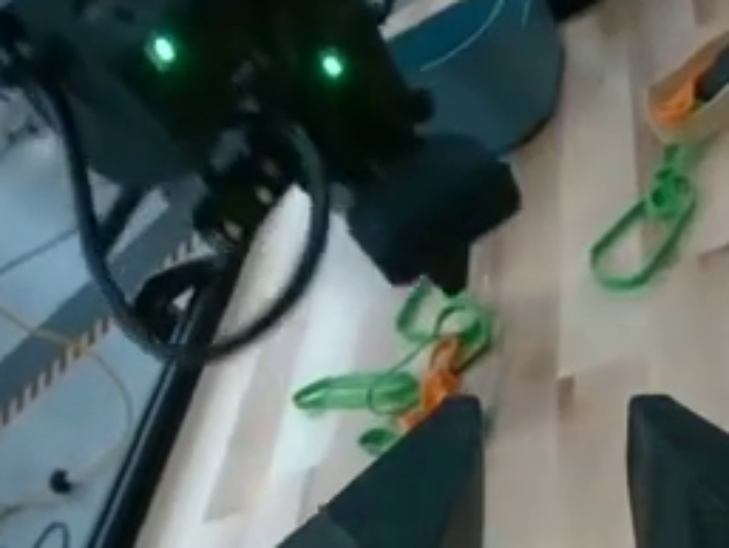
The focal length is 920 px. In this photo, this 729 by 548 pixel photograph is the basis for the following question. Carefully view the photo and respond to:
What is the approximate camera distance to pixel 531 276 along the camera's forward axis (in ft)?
1.509

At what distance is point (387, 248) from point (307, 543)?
0.273 metres

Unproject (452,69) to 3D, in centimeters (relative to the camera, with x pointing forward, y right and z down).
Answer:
(50.6, 5.0, -11.3)

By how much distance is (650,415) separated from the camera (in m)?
0.097

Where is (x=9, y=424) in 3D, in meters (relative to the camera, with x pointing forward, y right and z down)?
(3.191, -1.157, 0.498)

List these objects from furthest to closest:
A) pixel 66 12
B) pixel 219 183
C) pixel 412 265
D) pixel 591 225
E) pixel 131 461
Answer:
pixel 131 461, pixel 591 225, pixel 219 183, pixel 412 265, pixel 66 12

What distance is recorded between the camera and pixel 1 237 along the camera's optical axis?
483.4 cm

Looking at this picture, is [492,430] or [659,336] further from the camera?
[492,430]

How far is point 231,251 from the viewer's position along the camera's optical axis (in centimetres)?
68.1

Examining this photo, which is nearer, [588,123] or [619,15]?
[588,123]

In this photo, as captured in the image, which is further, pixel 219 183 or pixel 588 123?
pixel 588 123

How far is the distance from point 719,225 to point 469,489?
0.349 meters

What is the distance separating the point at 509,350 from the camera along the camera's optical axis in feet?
1.426

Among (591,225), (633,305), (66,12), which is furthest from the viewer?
(591,225)

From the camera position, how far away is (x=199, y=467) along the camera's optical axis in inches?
21.44

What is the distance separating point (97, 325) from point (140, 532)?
9.427ft

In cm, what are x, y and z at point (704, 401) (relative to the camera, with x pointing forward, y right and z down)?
(33.8, 13.0, 4.9)

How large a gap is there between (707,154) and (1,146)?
6.164 metres

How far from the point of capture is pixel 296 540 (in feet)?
0.232

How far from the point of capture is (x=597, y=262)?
43.2cm

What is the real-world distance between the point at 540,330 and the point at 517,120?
0.160m

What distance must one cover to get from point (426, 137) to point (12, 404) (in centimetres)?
319.7

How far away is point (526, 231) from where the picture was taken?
490mm
